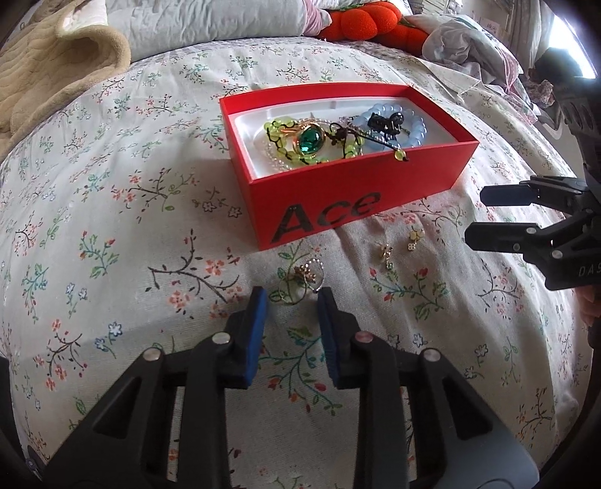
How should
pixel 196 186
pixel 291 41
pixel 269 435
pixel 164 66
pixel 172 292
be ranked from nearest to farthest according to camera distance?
pixel 269 435 → pixel 172 292 → pixel 196 186 → pixel 164 66 → pixel 291 41

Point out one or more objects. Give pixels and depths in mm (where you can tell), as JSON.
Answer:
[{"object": "floral bedsheet", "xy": [112, 226], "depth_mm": 132}, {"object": "yellow-green bead string", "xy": [279, 126]}]

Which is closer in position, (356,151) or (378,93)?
(356,151)

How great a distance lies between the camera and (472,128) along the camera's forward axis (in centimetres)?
27.0

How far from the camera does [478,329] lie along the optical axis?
100 mm

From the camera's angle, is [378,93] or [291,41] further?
[291,41]

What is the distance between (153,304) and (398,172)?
155 mm

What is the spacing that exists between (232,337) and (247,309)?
0.02 meters

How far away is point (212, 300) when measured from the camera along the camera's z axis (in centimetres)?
11.3

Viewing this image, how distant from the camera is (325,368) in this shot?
0.326 feet

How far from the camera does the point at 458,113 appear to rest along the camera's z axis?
287mm

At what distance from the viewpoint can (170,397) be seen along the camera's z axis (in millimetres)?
56

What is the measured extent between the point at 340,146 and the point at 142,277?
139 mm

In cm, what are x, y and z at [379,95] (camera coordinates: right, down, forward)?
(8.0, -12.6, 16.7)

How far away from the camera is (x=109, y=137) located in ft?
0.73

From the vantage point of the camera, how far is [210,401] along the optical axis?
0.05m

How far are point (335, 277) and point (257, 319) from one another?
0.184 ft

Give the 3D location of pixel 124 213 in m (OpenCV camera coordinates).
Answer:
(-0.124, -0.017, 0.139)
